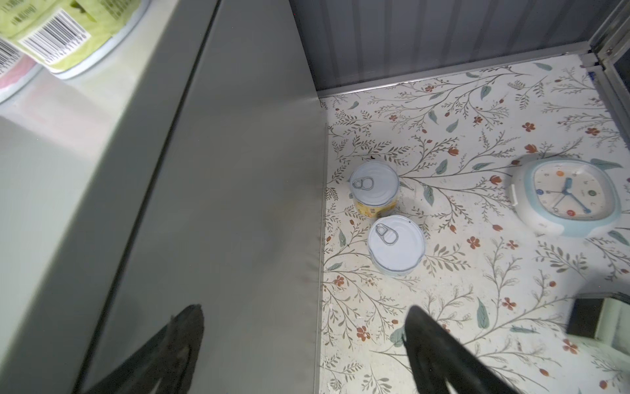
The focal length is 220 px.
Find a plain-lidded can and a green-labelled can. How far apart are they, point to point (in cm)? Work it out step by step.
Plain-lidded can: at (396, 243), depth: about 30.7 cm
Green-labelled can: at (64, 36), depth: about 10.5 cm
Difference across the image: about 27.9 cm
Depth difference = 30.7 - 10.5 = 20.2 cm
Distance = sqrt(difference across the image^2 + depth difference^2) = sqrt(27.9^2 + 20.2^2) = 34.4 cm
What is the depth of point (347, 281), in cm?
36.3
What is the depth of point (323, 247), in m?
0.39
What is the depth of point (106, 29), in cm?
11.1
